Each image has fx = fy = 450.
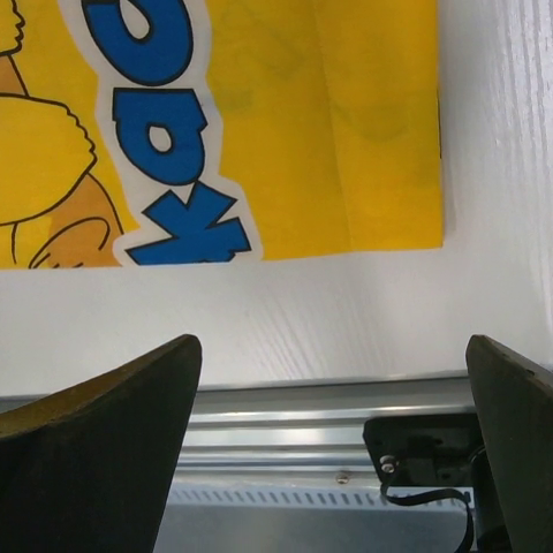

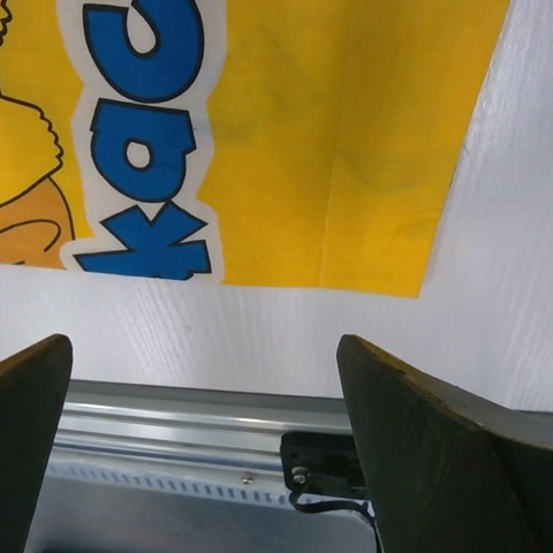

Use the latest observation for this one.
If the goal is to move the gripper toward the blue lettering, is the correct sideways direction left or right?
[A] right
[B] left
[B]
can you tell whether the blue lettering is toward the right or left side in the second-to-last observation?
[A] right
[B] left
[B]
